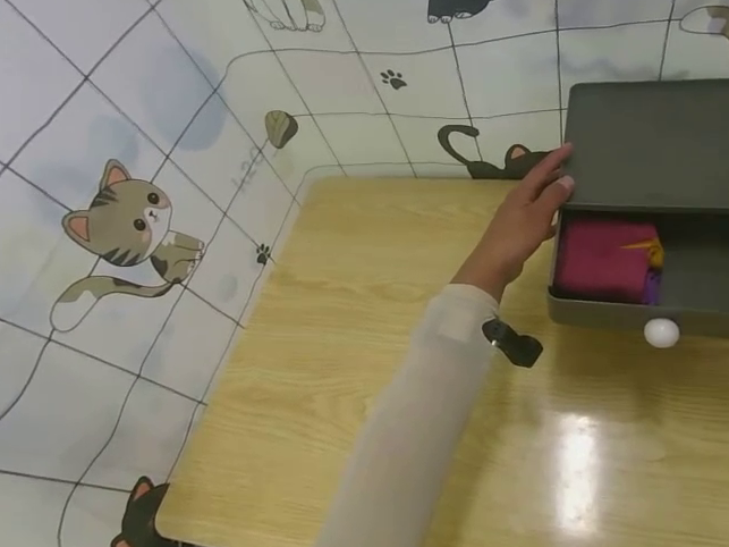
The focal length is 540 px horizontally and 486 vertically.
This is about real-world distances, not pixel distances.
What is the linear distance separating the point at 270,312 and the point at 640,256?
20.10 inches

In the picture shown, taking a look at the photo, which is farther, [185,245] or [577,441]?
[185,245]

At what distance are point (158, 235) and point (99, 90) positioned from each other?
17.1cm

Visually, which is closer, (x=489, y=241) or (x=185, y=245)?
(x=489, y=241)

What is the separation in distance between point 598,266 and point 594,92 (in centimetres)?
23.9

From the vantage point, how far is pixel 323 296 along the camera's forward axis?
2.608 ft

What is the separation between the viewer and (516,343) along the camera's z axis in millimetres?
479

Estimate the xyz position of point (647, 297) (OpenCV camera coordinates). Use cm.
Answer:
(25.8, 2.5, 46.2)

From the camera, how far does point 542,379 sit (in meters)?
0.612

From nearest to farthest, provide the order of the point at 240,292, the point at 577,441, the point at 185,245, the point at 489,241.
the point at 489,241
the point at 577,441
the point at 185,245
the point at 240,292

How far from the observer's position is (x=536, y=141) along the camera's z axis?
71.8 centimetres

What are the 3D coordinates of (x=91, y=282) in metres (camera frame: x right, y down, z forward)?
(-0.255, 0.008, 0.564)

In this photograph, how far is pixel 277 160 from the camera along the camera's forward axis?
31.62 inches

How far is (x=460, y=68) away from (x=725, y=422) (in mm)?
532

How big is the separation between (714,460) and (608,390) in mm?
126

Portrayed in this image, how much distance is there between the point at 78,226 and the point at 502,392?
0.475 metres

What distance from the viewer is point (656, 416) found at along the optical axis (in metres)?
0.547

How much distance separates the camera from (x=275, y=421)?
0.693 meters

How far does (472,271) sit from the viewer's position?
1.601 ft

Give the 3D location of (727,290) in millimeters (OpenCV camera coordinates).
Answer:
(331, 18, 450)

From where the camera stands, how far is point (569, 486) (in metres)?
0.542

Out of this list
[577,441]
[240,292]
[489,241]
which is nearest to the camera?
[489,241]
